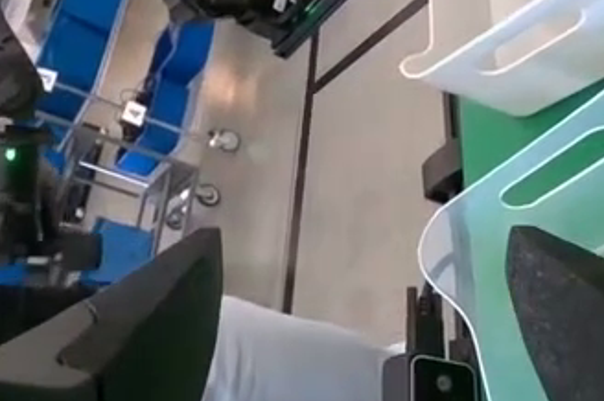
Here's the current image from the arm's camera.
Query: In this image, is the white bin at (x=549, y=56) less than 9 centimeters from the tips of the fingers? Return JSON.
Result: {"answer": false}
